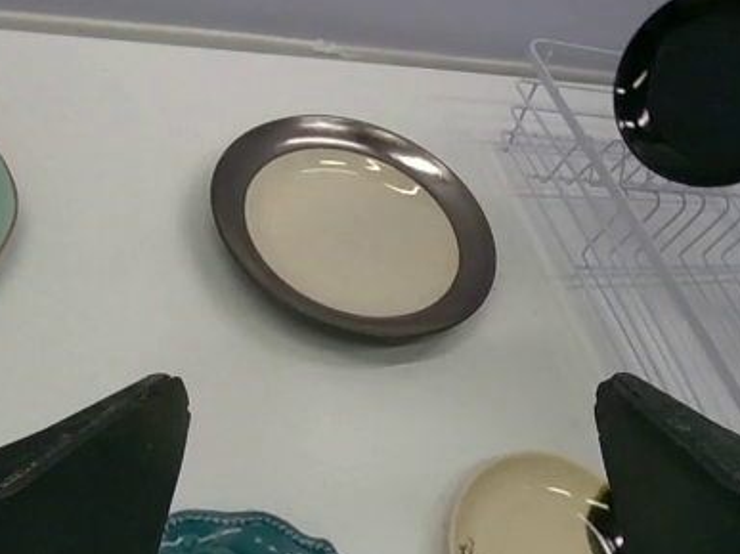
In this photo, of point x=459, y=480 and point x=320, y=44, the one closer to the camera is point x=459, y=480.
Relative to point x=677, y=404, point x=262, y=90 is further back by 55.4cm.
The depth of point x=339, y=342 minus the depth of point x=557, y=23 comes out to -32.6cm.
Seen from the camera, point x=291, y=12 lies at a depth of 73.3cm.
